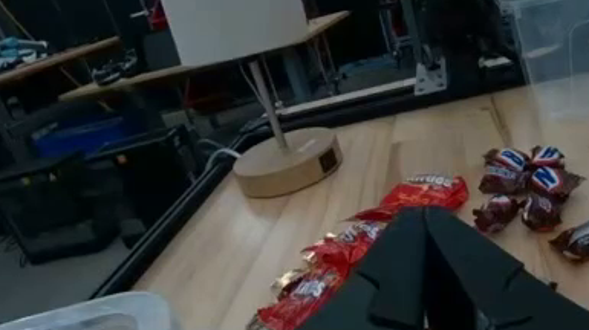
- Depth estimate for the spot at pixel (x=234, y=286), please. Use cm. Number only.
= 46.2
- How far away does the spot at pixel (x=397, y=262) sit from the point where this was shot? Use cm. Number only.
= 7.6
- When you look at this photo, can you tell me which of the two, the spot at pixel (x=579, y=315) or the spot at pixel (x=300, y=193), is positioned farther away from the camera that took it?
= spot at pixel (x=300, y=193)
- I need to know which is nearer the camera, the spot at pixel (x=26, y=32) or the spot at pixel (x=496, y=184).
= spot at pixel (x=496, y=184)
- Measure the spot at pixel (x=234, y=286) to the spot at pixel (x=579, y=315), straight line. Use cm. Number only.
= 42.3
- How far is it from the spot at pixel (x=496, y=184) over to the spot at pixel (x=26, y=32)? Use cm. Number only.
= 454.9
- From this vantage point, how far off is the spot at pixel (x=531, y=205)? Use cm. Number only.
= 37.6
